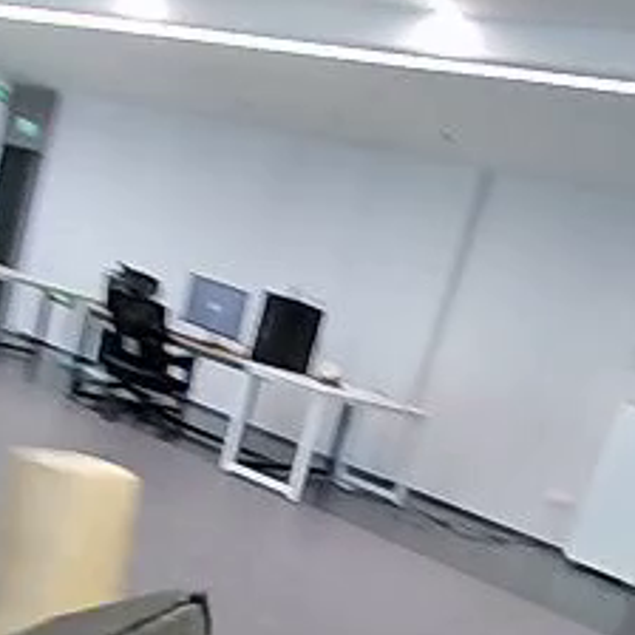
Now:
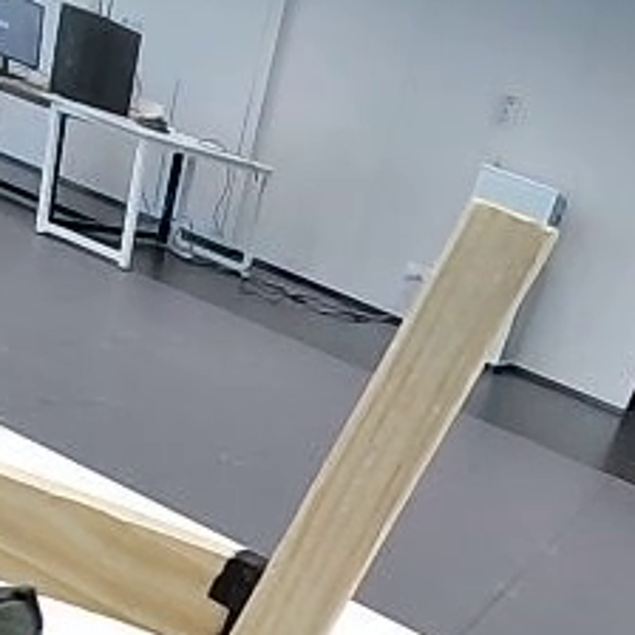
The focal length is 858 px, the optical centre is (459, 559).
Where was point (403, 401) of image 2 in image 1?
out of view
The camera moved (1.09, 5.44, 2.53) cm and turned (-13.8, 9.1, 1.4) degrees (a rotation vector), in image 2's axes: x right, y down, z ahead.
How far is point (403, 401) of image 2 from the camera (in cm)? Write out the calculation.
Match in image 1: out of view, so can't triangulate
Estimated depth ≈ 16.8 cm
